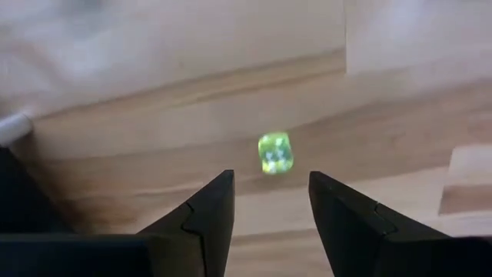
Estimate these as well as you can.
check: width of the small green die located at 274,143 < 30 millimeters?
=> Yes.
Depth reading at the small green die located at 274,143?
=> 117 millimeters.
